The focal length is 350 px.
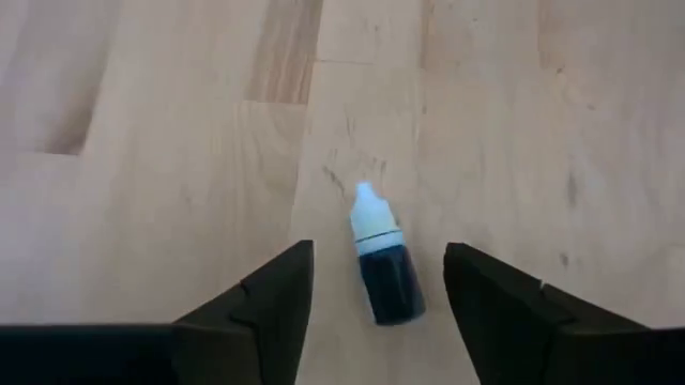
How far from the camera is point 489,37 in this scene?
0.151 metres

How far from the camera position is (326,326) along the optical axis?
130mm

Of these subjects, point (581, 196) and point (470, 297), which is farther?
point (581, 196)

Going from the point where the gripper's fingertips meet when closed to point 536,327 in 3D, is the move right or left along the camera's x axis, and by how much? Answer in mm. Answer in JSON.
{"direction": "right", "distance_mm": 24}

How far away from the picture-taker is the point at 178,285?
0.446 ft

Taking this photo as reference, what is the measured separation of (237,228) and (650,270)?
15.7cm

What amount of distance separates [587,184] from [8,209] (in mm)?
239

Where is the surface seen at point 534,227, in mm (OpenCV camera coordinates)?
(73, 13, 133)

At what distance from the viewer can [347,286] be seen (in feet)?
0.434

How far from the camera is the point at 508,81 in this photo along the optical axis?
14.6cm

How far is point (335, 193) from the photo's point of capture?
14.0cm

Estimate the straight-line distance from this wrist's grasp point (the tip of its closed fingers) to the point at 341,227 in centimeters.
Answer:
3.1

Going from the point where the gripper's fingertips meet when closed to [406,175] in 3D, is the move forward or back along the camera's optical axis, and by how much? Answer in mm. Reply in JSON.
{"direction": "forward", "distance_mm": 31}

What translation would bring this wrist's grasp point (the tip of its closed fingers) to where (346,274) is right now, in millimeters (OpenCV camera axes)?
(-10, 12, 24)

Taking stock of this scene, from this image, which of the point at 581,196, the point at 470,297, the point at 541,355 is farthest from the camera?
the point at 581,196

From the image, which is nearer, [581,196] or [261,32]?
[581,196]

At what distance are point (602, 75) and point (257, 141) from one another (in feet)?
0.484

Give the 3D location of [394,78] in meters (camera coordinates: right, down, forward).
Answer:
(0.022, -0.050, 0.149)

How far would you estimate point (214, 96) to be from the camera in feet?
0.499

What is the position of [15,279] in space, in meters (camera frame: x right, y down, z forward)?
(-0.134, 0.035, 0.140)

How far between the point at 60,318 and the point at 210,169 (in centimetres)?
8.2

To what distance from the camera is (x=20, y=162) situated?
151 millimetres

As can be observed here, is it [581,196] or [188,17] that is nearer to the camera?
[581,196]

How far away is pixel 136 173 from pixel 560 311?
6.14 inches

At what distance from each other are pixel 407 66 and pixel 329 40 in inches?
1.46

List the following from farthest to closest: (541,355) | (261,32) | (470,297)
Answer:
(261,32) > (470,297) > (541,355)

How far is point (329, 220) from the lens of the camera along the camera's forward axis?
13.8 cm
